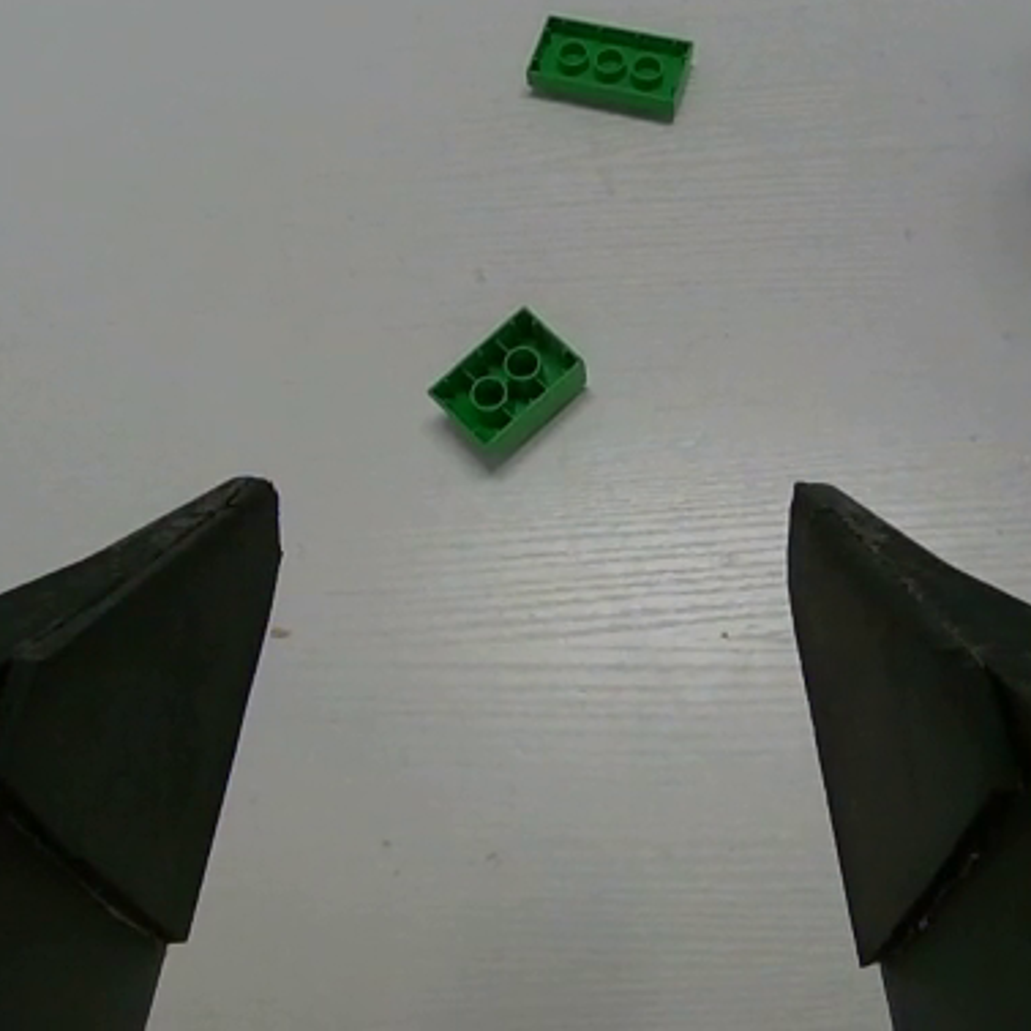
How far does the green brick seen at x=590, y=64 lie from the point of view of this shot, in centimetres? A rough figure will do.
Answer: 45 centimetres.
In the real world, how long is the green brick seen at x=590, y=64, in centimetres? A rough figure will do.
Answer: It's 7 centimetres long.
